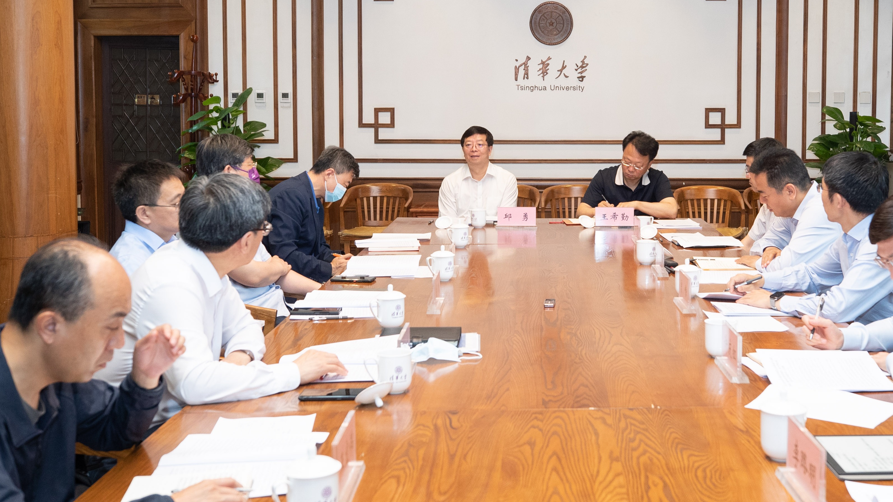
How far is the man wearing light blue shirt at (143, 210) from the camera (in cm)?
307.4
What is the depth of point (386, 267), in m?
3.998
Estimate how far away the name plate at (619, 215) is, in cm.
550.8
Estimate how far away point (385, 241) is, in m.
4.605
